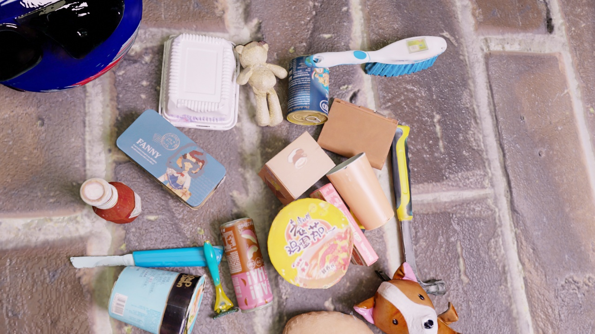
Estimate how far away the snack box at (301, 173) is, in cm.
73.4
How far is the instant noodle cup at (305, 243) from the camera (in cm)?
70.5
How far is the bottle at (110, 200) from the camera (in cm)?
60.7
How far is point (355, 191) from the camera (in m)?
0.710
